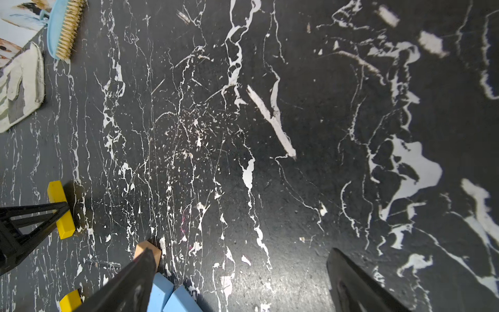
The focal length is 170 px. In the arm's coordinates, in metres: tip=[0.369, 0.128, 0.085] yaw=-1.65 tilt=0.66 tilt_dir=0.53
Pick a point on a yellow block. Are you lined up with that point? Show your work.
Yellow block: pixel (65, 223)
Going straight down, the gripper lands at: (275, 221)
Error right in the image ≈ -0.341 m
Error up in the image ≈ -0.038 m
Image right, in the arm's axes = (cos(yaw), sin(yaw)) = (cos(-1.65), sin(-1.65)) = (-0.079, -0.997)
Image up, in the arm's axes = (-sin(yaw), cos(yaw)) = (0.997, -0.079)
Move = error right × image right + error up × image up = -0.341 × (-0.079, -0.997) + (-0.038) × (0.997, -0.079) = (-0.011, 0.343) m
Target = tip + move = (0.369, 0.128) + (-0.011, 0.343) = (0.358, 0.471) m
Length of the move = √((-0.011)² + 0.343²) = 0.343 m
Lined up (within 0.02 m)? 0.343 ≥ 0.02, so no
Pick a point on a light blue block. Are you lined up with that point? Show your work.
Light blue block: pixel (162, 290)
Going straight down, the gripper lands at: (275, 221)
Error right in the image ≈ -0.128 m
Error up in the image ≈ -0.083 m
Image right, in the arm's axes = (cos(yaw), sin(yaw)) = (cos(-1.65), sin(-1.65)) = (-0.079, -0.997)
Image up, in the arm's axes = (-sin(yaw), cos(yaw)) = (0.997, -0.079)
Move = error right × image right + error up × image up = -0.128 × (-0.079, -0.997) + (-0.083) × (0.997, -0.079) = (-0.073, 0.134) m
Target = tip + move = (0.369, 0.128) + (-0.073, 0.134) = (0.296, 0.262) m
Length of the move = √((-0.073)² + 0.134²) = 0.153 m
Lined up (within 0.02 m)? 0.153 ≥ 0.02, so no
